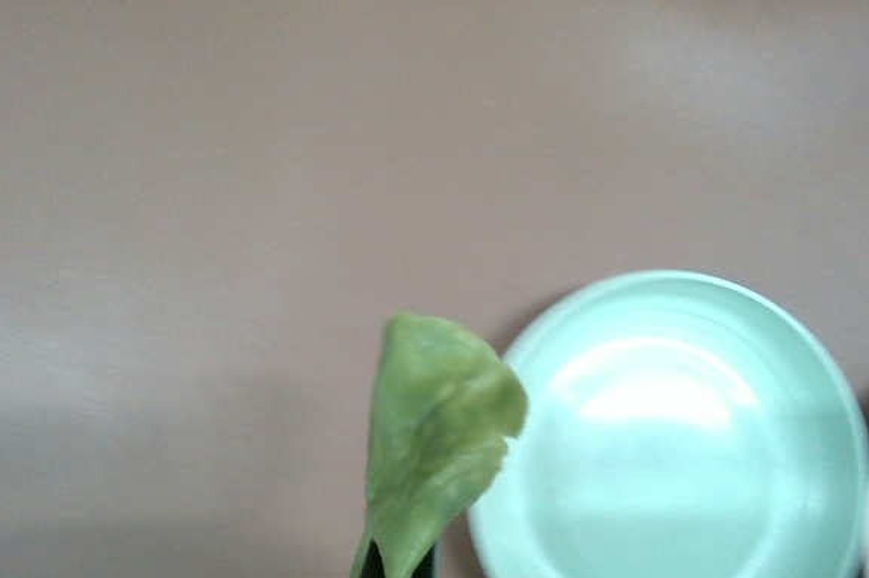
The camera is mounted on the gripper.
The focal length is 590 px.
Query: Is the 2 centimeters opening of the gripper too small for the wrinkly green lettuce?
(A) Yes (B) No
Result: (A) Yes
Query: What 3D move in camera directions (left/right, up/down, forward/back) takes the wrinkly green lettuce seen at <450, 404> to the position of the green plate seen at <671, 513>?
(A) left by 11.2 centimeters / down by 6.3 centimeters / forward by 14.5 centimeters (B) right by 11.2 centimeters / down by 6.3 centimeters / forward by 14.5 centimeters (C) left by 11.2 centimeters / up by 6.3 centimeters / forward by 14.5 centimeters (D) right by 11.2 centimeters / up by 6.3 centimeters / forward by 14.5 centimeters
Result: (B) right by 11.2 centimeters / down by 6.3 centimeters / forward by 14.5 centimeters
